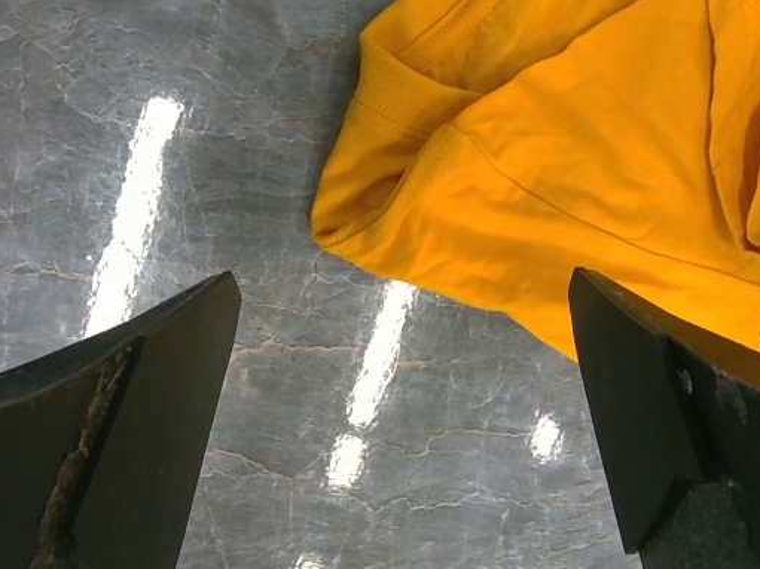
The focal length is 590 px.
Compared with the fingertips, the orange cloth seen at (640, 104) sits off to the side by 97 mm to the right.
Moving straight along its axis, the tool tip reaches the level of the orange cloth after 106 mm.
